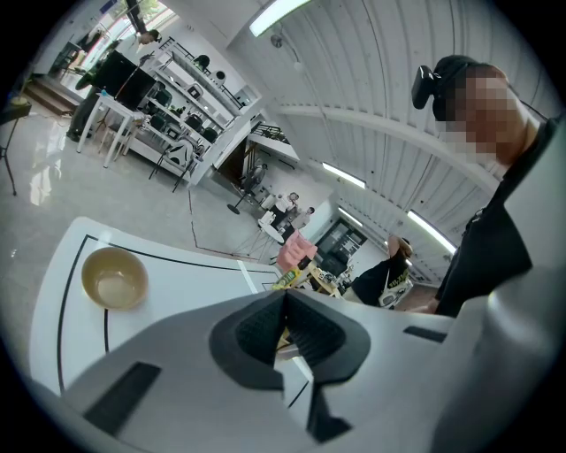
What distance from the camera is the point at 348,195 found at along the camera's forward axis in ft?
12.725

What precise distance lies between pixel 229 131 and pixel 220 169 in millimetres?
2158

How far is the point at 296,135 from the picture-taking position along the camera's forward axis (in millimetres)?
3407

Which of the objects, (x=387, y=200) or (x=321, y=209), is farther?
(x=321, y=209)

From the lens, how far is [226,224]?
8.117 feet

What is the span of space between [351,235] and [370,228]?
683 mm

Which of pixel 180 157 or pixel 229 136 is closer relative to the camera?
pixel 180 157

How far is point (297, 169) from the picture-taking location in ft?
14.115

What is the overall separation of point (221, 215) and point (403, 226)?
4383mm

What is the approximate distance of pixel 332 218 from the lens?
431.1 centimetres

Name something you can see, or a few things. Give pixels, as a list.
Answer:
- round tan bowl [114, 276]

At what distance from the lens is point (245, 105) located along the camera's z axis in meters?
6.314

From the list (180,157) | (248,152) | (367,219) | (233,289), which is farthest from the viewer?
(248,152)

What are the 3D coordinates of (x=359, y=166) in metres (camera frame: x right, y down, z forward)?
(1.691, -1.325, 2.617)

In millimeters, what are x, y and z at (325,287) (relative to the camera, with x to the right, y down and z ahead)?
(458, 691, 1374)

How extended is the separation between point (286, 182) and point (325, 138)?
1975 millimetres

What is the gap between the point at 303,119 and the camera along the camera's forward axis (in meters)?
2.606

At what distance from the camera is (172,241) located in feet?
3.923
